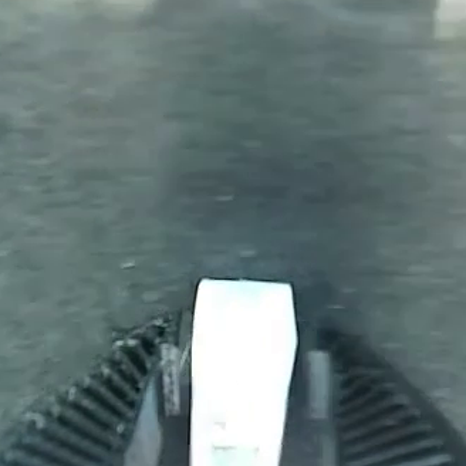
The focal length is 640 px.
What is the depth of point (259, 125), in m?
0.096
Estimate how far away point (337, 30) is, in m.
0.088
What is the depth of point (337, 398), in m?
0.105
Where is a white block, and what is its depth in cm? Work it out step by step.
Position in the image: (235, 424)
Opposite edges: (190, 411), (285, 415)
Size in the image = √((285 − 190)² + (415 − 411)²) = 95 px
True size ≈ 1.7 cm
Distance = focal length × true size / size in the image = 640 × 1.7 / 95 = 11.5 cm
